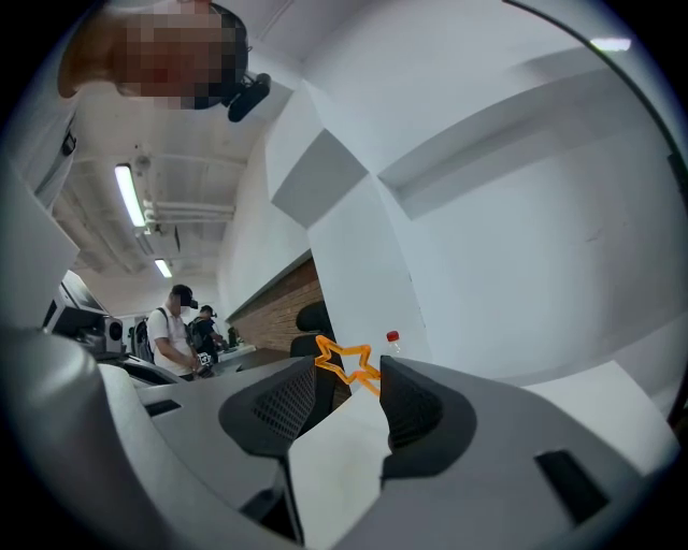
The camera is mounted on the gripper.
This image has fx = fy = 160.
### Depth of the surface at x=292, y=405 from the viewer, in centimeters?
7.4 centimeters

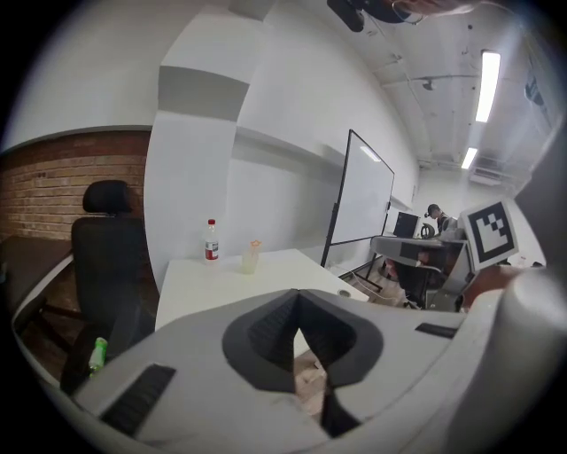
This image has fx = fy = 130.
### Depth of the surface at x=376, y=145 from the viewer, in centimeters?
139.1 centimeters

